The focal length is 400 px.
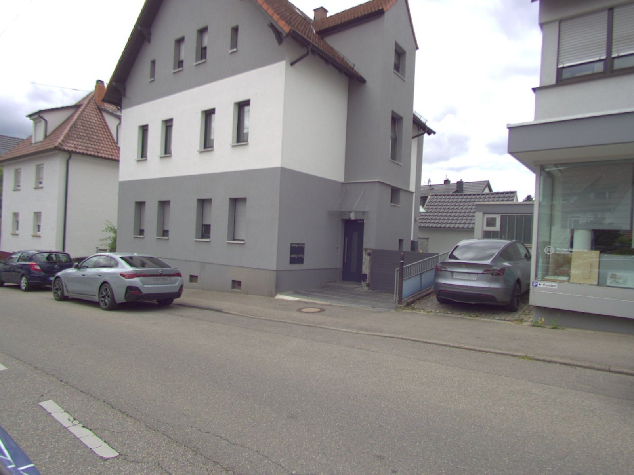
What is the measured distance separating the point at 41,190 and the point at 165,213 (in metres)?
13.2

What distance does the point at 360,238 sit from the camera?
14911 mm

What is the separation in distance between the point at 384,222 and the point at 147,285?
8.50 metres

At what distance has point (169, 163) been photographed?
1569 centimetres

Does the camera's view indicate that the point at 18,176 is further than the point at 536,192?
Yes

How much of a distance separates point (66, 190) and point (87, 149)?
2.78 metres

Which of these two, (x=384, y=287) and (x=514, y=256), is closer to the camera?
(x=514, y=256)

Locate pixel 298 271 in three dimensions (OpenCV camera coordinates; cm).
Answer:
(-61, 109, 1312)

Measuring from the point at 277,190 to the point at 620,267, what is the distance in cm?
871

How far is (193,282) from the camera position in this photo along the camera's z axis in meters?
14.7

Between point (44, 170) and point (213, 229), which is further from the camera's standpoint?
point (44, 170)

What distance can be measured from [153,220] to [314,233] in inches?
280

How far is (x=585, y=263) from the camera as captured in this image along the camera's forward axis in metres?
8.12

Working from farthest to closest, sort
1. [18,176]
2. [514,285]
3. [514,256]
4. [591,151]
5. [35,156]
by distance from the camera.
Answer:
[18,176], [35,156], [514,256], [514,285], [591,151]

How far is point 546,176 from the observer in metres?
9.97

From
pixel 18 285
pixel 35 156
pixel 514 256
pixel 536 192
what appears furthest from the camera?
pixel 35 156

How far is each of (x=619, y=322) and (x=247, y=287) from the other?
31.4ft

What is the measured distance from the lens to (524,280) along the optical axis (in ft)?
33.5

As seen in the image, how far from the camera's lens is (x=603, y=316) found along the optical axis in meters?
7.79

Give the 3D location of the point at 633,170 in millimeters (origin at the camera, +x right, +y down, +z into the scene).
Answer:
(6128, -1265, 7800)

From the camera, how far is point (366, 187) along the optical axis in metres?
14.5

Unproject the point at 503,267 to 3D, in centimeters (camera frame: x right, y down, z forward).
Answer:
(426, 67, 914)

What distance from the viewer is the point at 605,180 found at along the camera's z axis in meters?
8.08
